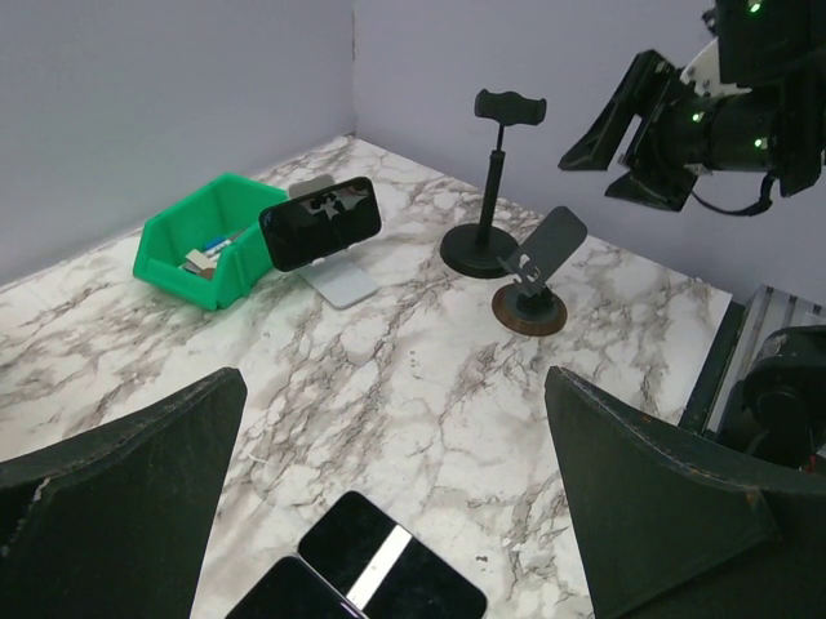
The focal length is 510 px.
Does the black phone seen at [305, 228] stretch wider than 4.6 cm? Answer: yes
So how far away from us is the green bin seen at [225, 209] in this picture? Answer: 68.6 cm
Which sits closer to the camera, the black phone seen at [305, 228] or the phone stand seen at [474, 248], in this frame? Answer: the black phone
